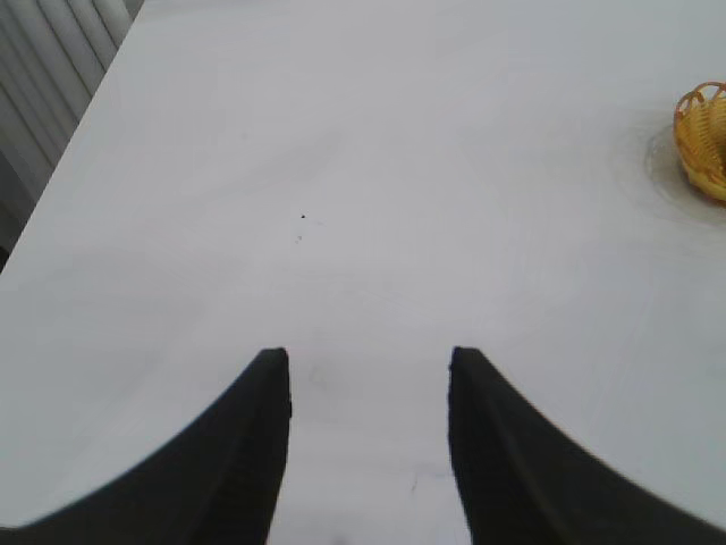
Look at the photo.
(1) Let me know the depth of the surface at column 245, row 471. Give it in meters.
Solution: 0.086
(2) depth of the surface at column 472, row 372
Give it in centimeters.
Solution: 10.7
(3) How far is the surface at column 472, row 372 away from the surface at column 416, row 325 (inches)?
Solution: 11.2
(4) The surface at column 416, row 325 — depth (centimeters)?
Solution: 38.9
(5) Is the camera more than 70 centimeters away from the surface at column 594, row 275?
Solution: No.
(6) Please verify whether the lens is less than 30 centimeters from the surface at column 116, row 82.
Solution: No.
